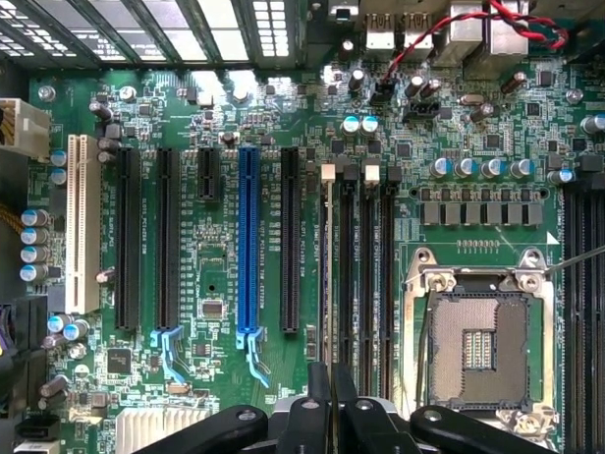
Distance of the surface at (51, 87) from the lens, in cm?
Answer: roughly 19.7 cm
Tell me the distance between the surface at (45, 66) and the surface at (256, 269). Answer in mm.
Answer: roughly 149 mm
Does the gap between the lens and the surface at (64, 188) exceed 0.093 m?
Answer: yes
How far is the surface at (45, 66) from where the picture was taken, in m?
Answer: roughly 0.194 m
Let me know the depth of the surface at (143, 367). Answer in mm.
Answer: roughly 195 mm
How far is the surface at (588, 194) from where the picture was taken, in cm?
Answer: roughly 19.5 cm
